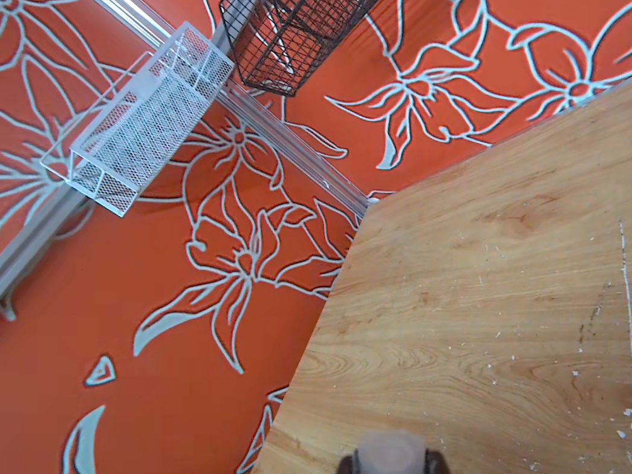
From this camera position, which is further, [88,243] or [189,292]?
[189,292]

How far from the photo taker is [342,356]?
0.626 m

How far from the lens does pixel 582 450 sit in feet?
0.858

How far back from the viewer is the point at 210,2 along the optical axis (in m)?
0.683

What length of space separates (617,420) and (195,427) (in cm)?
61.4

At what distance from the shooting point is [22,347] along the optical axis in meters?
0.623

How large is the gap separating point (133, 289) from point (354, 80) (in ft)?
1.527

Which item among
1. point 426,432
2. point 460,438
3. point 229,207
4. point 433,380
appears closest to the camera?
point 460,438

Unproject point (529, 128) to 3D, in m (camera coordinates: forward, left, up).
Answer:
(0.560, -0.318, 0.153)

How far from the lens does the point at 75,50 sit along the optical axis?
2.413 feet

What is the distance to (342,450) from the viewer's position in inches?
19.56

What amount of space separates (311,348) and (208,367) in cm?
16.9

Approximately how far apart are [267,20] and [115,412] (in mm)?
587

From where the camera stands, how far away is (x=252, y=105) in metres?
0.826

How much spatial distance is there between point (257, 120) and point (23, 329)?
478mm

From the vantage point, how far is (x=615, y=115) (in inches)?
15.85

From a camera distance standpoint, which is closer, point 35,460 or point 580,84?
point 580,84

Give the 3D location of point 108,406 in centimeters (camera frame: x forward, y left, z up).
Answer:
(65.0, 28.9, -22.9)

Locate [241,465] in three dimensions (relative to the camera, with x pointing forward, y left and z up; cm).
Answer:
(70.9, 11.8, -35.7)

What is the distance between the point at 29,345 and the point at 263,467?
1.162 ft

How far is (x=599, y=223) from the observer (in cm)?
34.9

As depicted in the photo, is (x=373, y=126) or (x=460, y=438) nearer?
(x=460, y=438)

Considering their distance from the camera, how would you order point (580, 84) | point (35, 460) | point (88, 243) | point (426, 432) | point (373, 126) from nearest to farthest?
point (426, 432) < point (580, 84) < point (35, 460) < point (88, 243) < point (373, 126)
